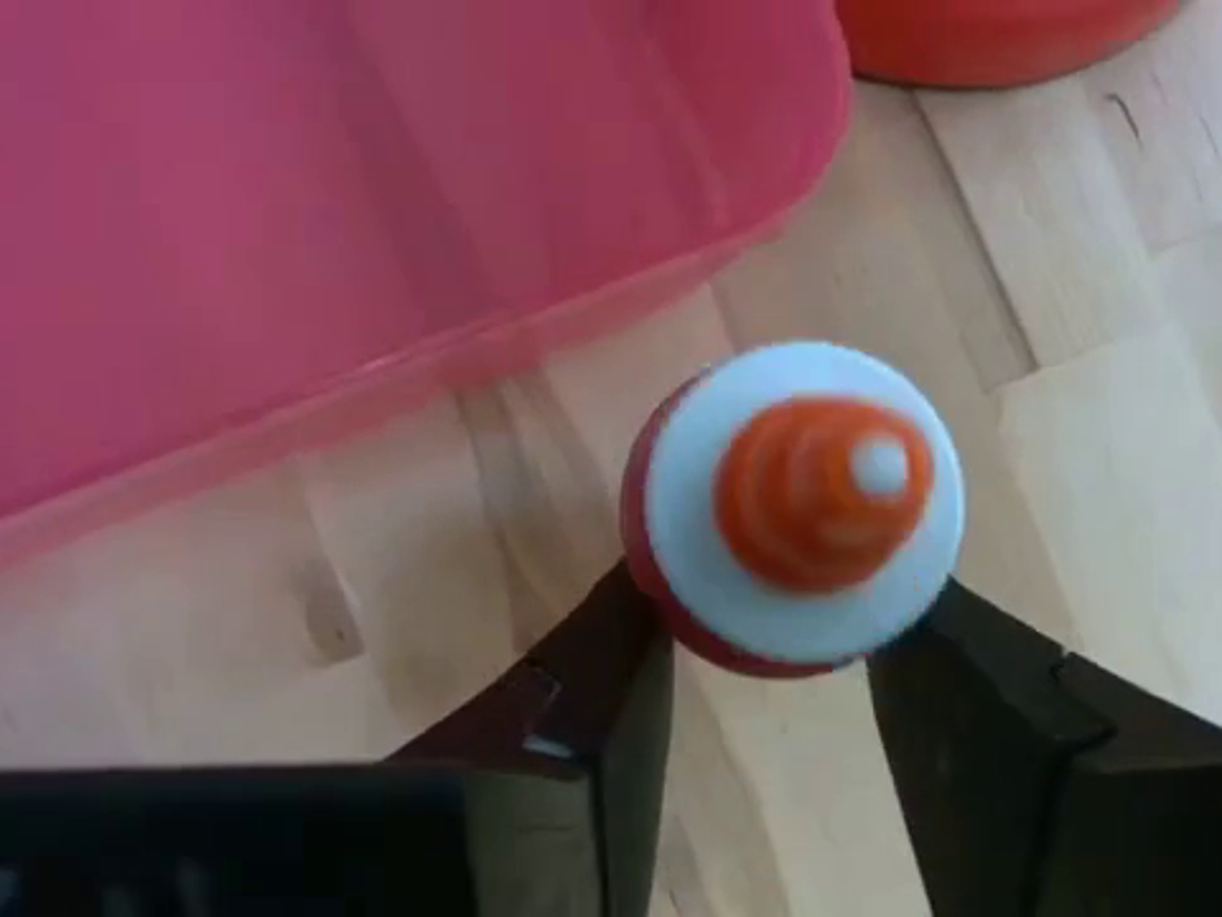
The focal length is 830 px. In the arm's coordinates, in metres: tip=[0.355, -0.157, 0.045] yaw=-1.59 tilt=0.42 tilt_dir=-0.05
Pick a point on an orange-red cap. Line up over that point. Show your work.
Orange-red cap: pixel (793, 505)
Spot straight below the gripper: (784, 597)
Error right in the image ≈ -0.003 m
Error up in the image ≈ 0.012 m
Image right, in the arm's axes = (cos(yaw), sin(yaw)) = (cos(-1.59), sin(-1.59)) = (-0.019, -1.000)
Image up, in the arm's axes = (-sin(yaw), cos(yaw)) = (1.000, -0.019)
Move = error right * image right + error up * image up = -0.003 * (-0.019, -1.000) + 0.012 * (1.000, -0.019) = (0.012, 0.003) m
Goal = tip + move = (0.355, -0.157) + (0.012, 0.003) = (0.367, -0.154) m
Distance to move = sqrt(0.012^2 + 0.003^2) = 0.012 m
Lined up to begin with (within 0.02 m)? 0.012 < 0.02, so yes
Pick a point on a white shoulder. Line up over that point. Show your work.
White shoulder: pixel (701, 543)
Spot straight below the gripper: (784, 597)
Error right in the image ≈ -0.011 m
Error up in the image ≈ 0.009 m
Image right, in the arm's axes = (cos(yaw), sin(yaw)) = (cos(-1.59), sin(-1.59)) = (-0.019, -1.000)
Image up, in the arm's axes = (-sin(yaw), cos(yaw)) = (1.000, -0.019)
Move = error right * image right + error up * image up = -0.011 * (-0.019, -1.000) + 0.009 * (1.000, -0.019) = (0.009, 0.011) m
Goal = tip + move = (0.355, -0.157) + (0.009, 0.011) = (0.364, -0.146) m
Distance to move = sqrt(0.009^2 + 0.011^2) = 0.014 m
Lined up to begin with (within 0.02 m)? 0.014 < 0.02, so yes
